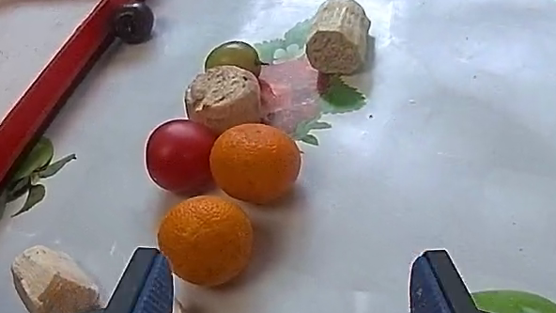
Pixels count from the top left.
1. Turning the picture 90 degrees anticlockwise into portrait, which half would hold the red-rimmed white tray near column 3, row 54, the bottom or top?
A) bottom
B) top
A
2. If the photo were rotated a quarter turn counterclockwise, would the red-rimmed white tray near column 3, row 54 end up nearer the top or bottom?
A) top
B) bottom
B
